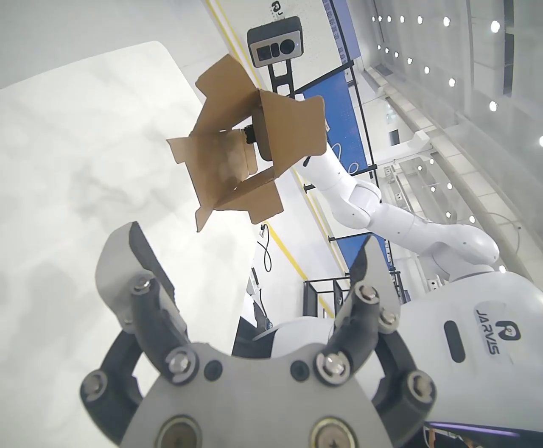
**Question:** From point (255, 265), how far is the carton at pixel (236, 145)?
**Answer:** 154.9 centimeters

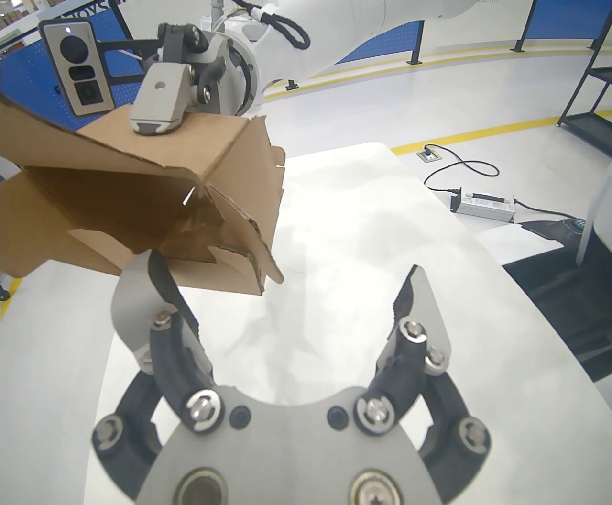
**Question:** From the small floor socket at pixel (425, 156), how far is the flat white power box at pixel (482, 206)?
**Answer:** 57.9 centimeters

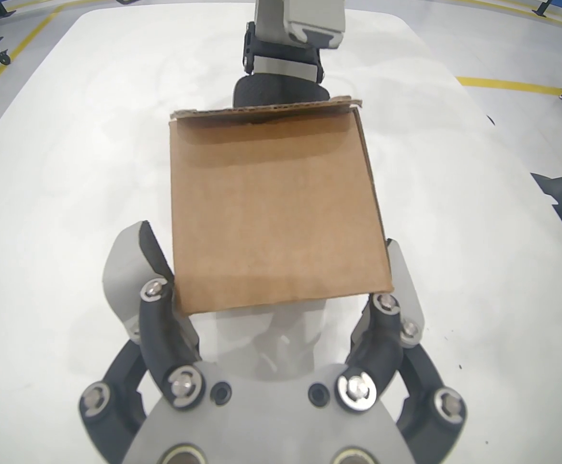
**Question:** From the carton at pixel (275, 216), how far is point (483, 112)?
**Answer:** 36.9 centimeters

